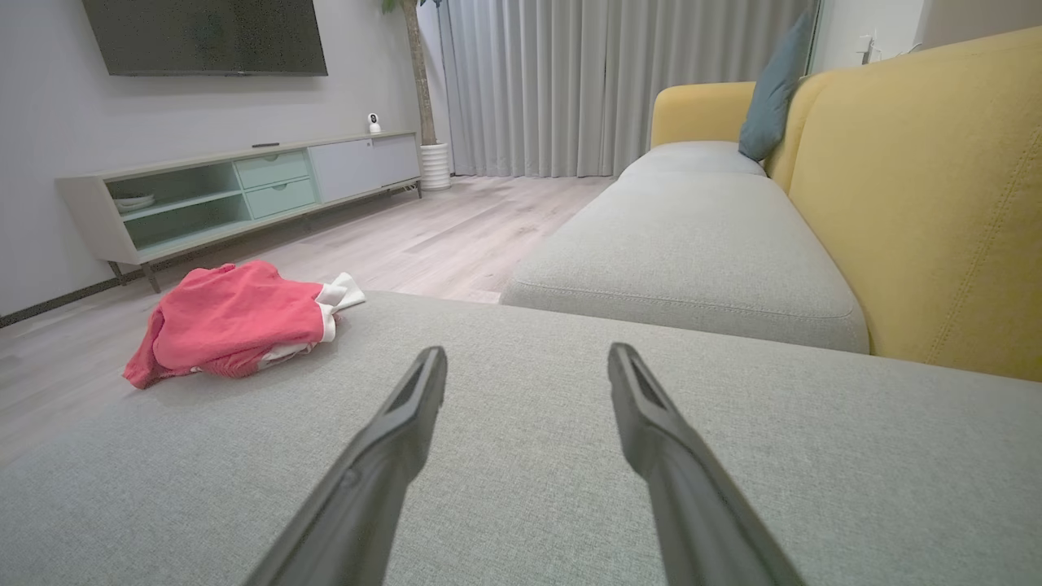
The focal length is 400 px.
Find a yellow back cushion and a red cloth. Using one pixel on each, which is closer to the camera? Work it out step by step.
Yellow back cushion: at (917, 188), depth ≈ 50.2 cm
Red cloth: at (237, 312), depth ≈ 40.9 cm
Compare the depths: 40.9 < 50.2
Closer to the camera: red cloth
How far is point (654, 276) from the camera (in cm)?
63.2
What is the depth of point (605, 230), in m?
0.806
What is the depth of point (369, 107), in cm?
305.0
